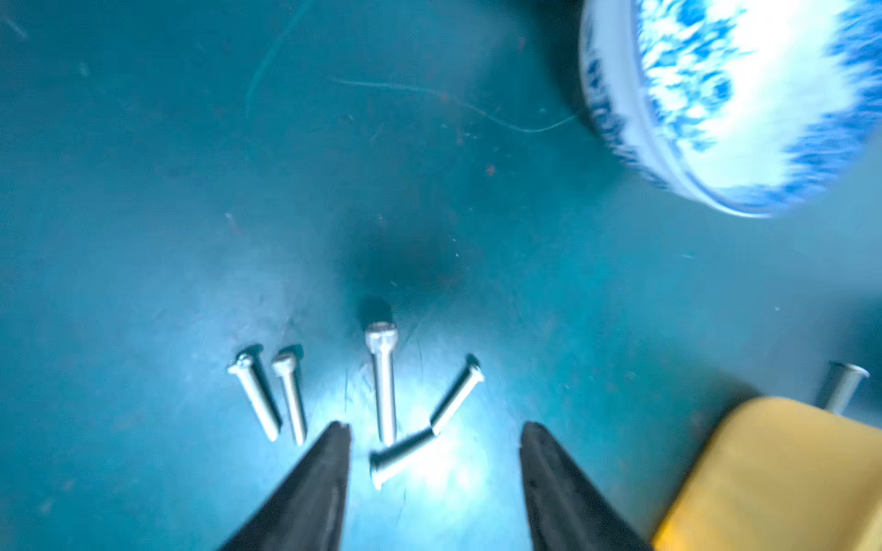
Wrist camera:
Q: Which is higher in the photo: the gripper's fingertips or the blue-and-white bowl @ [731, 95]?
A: The blue-and-white bowl @ [731, 95] is higher in the photo.
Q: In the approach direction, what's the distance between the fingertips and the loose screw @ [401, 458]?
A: Looks like 2.2cm.
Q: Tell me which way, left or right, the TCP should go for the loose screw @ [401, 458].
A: Looks like left.
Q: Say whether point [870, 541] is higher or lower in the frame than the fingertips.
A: In the frame, point [870, 541] appears lower than the fingertips.
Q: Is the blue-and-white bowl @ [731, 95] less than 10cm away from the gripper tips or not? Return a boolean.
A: false
